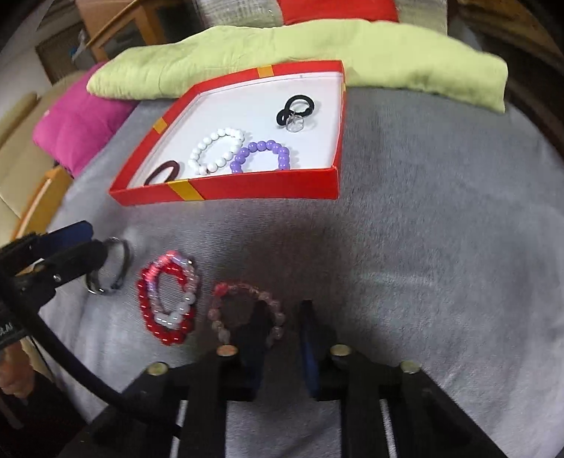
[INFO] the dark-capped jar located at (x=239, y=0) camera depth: dark-capped jar not found
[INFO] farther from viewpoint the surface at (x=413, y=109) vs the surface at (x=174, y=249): the surface at (x=413, y=109)
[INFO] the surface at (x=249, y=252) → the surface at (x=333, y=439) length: 0.130 m
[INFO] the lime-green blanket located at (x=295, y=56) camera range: 0.293 m
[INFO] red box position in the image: (x=261, y=188)
